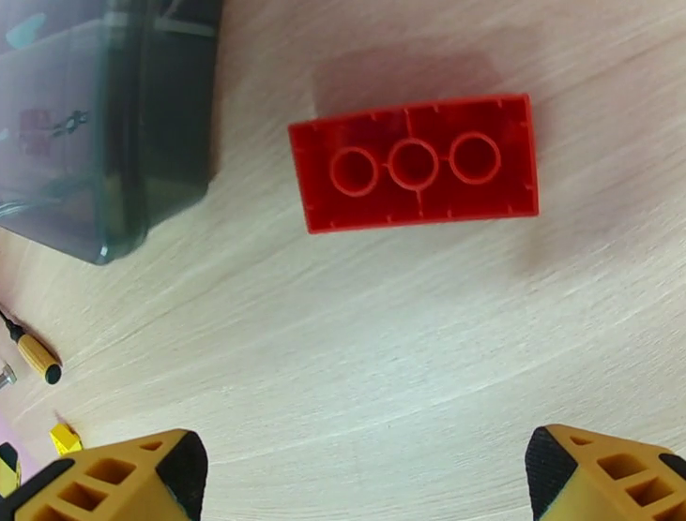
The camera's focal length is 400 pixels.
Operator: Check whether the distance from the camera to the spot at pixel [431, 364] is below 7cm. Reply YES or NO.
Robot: NO
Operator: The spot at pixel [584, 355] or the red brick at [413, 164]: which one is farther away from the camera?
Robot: The spot at pixel [584, 355] is farther.
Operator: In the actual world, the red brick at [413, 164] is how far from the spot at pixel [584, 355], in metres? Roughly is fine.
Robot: My estimate is 0.10m.
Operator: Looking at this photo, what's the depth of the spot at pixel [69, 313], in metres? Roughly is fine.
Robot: It's roughly 0.21m from the lens.
